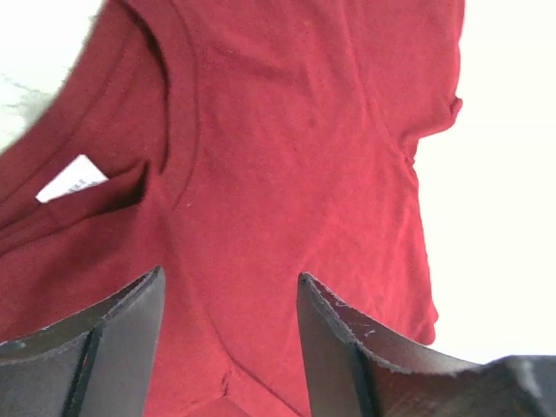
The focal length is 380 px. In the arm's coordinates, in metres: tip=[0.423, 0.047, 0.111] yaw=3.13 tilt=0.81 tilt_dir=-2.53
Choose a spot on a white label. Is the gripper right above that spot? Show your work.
White label: pixel (79, 176)
Going straight down, the gripper lands at: (134, 215)
Offset right in the picture: about -0.023 m
Offset up in the picture: about 0.025 m
Picture right, in the arm's axes = (cos(yaw), sin(yaw)) = (cos(3.13), sin(3.13)) = (-1.000, 0.012)
Picture up, in the arm's axes = (-sin(yaw), cos(yaw)) = (-0.012, -1.000)
Move = offset right * picture right + offset up * picture up = -0.023 * (-1.000, 0.012) + 0.025 * (-0.012, -1.000) = (0.023, -0.025) m
Goal = tip + move = (0.423, 0.047) + (0.023, -0.025) = (0.446, 0.022) m
Distance to move = sqrt(0.023^2 + (-0.025)^2) = 0.034 m
Lined up (within 0.02 m)? 0.034 >= 0.02, so no
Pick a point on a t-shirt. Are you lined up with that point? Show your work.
T-shirt: pixel (251, 130)
Going straight down, the gripper lands at: (134, 215)
Offset right in the picture: about 0.089 m
Offset up in the picture: about 0.036 m
Picture right, in the arm's axes = (cos(yaw), sin(yaw)) = (cos(3.13), sin(3.13)) = (-1.000, 0.012)
Picture up, in the arm's axes = (-sin(yaw), cos(yaw)) = (-0.012, -1.000)
Move = offset right * picture right + offset up * picture up = 0.089 * (-1.000, 0.012) + 0.036 * (-0.012, -1.000) = (-0.089, -0.035) m
Goal = tip + move = (0.423, 0.047) + (-0.089, -0.035) = (0.334, 0.012) m
Distance to move = sqrt((-0.089)^2 + (-0.035)^2) = 0.096 m
Lined up (within 0.02 m)? 0.096 >= 0.02, so no
